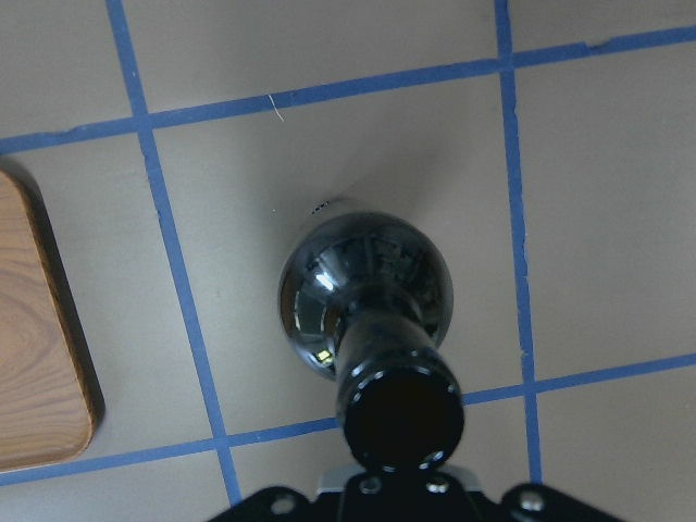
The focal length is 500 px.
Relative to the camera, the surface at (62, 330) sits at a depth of 13.7 in.
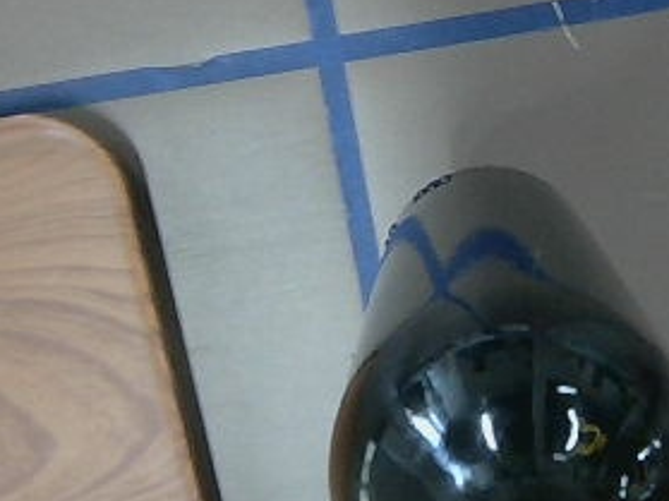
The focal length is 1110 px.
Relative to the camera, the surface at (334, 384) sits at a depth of 17.5 in.
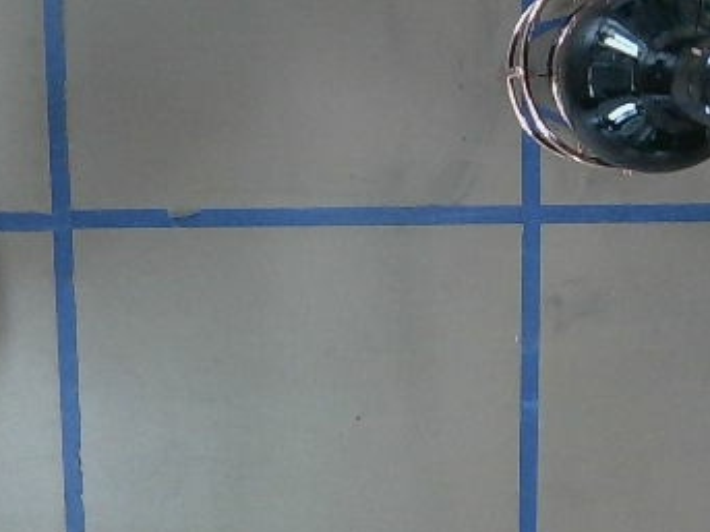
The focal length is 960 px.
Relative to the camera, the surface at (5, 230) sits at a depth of 20.3 in.
